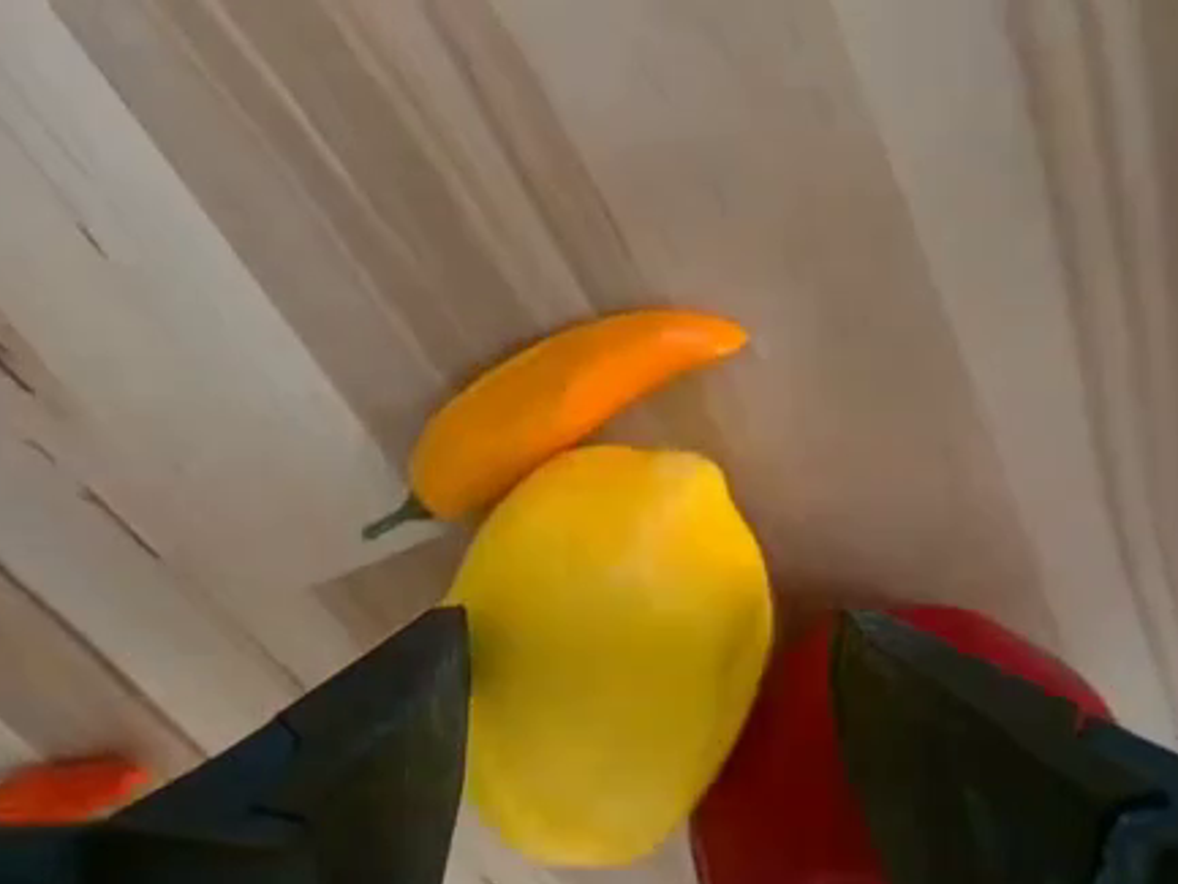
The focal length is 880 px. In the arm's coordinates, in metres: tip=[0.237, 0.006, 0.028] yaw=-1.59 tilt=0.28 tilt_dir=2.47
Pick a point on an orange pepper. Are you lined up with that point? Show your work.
Orange pepper: pixel (567, 395)
Spot straight below the gripper: (668, 638)
Error right in the picture ≈ -0.018 m
Error up in the picture ≈ 0.019 m
Picture right, in the arm's axes = (cos(yaw), sin(yaw)) = (cos(-1.59), sin(-1.59)) = (-0.019, -1.000)
Picture up, in the arm's axes = (-sin(yaw), cos(yaw)) = (1.000, -0.019)
Move = error right × picture right + error up × picture up = -0.018 × (-0.019, -1.000) + 0.019 × (1.000, -0.019) = (0.019, 0.018) m
New position = tip + move = (0.237, 0.006) + (0.019, 0.018) = (0.256, 0.024) m
Distance to move = √(0.019² + 0.018²) = 0.026 m
Lined up (within 0.02 m)? 0.026 ≥ 0.02, so no
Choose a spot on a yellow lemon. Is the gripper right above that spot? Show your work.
Yellow lemon: pixel (608, 656)
Spot straight below the gripper: (668, 638)
Error right in the picture ≈ -0.007 m
Error up in the picture ≈ -0.002 m
Picture right, in the arm's axes = (cos(yaw), sin(yaw)) = (cos(-1.59), sin(-1.59)) = (-0.019, -1.000)
Picture up, in the arm's axes = (-sin(yaw), cos(yaw)) = (1.000, -0.019)
Move = error right × picture right + error up × picture up = -0.007 × (-0.019, -1.000) + (-0.002) × (1.000, -0.019) = (-0.002, 0.007) m
New position = tip + move = (0.237, 0.006) + (-0.002, 0.007) = (0.235, 0.013) m
Distance to move = √((-0.002)² + 0.007²) = 0.007 m
Lined up (within 0.02 m)? 0.007 < 0.02, so yes
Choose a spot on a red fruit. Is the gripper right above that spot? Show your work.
Red fruit: pixel (782, 817)
Spot straight below the gripper: (668, 638)
Error right in the picture ≈ 0.017 m
Error up in the picture ≈ -0.025 m
Picture right, in the arm's axes = (cos(yaw), sin(yaw)) = (cos(-1.59), sin(-1.59)) = (-0.019, -1.000)
Picture up, in the arm's axes = (-sin(yaw), cos(yaw)) = (1.000, -0.019)
Move = error right × picture right + error up × picture up = 0.017 × (-0.019, -1.000) + (-0.025) × (1.000, -0.019) = (-0.025, -0.017) m
New position = tip + move = (0.237, 0.006) + (-0.025, -0.017) = (0.212, -0.011) m
Distance to move = √((-0.025)² + (-0.017)²) = 0.030 m
Lined up (within 0.02 m)? 0.030 ≥ 0.02, so no
